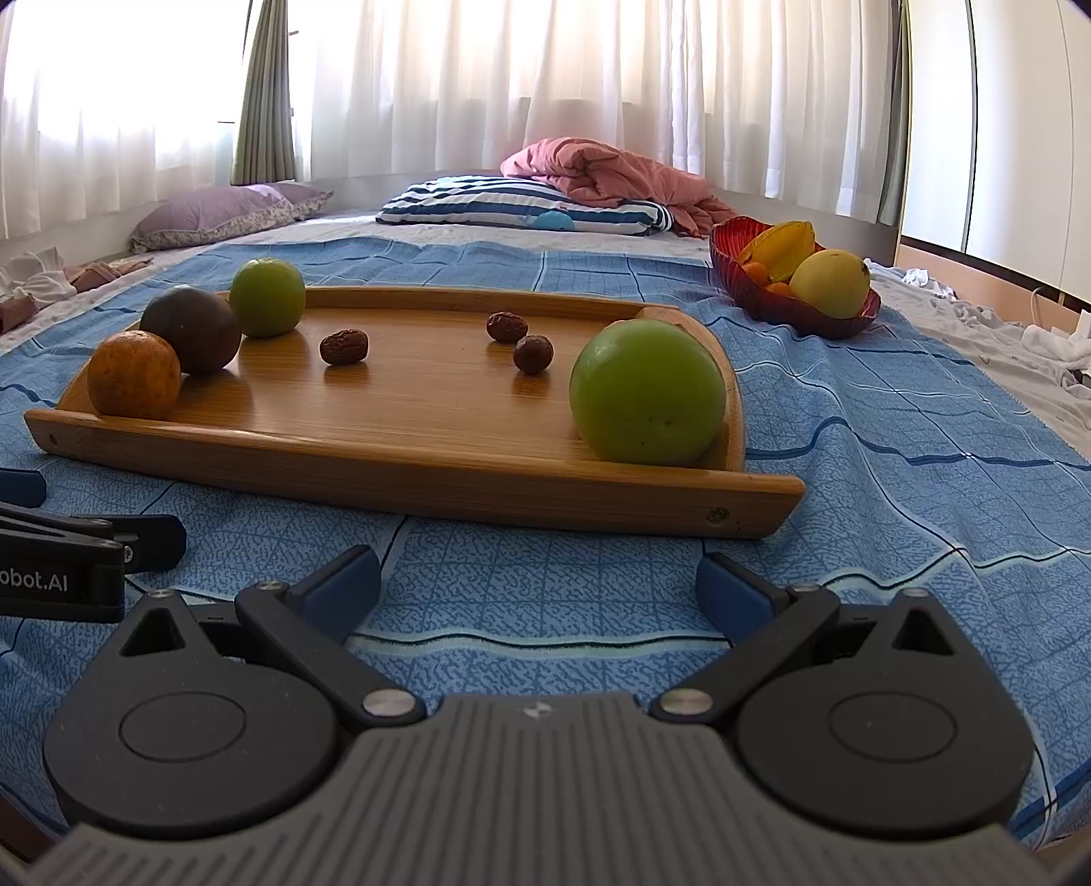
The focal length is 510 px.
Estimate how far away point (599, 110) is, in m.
1.447
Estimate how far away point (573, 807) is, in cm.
4.0
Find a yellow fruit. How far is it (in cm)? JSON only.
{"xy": [831, 281], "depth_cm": 43.3}
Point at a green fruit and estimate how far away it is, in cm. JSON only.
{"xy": [646, 389], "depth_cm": 16.7}
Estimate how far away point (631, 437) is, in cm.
17.0
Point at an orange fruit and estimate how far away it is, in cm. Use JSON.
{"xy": [134, 373], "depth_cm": 17.7}
